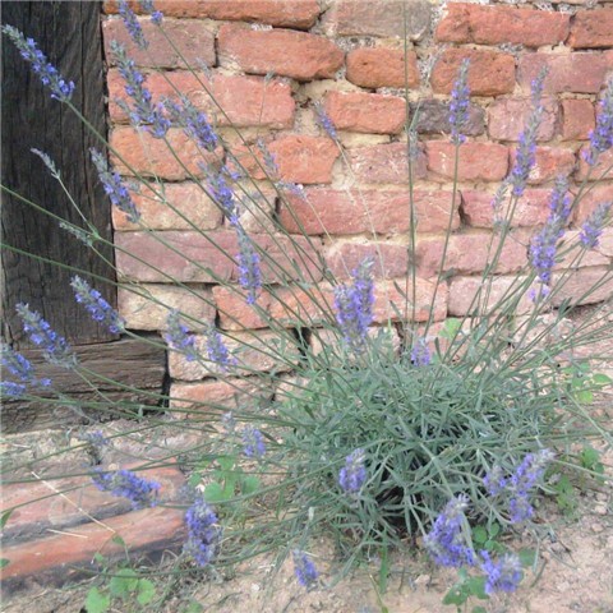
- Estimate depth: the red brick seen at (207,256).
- Depth: 1.174m.
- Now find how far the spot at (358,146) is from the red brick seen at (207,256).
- 0.237m
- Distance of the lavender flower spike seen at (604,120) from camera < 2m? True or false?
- True.
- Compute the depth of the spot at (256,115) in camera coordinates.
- Its depth is about 1.152m.
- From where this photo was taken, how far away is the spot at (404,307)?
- Close to 1.254m.
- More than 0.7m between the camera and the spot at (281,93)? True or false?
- True.
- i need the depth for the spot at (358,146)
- Roughly 1.202m.
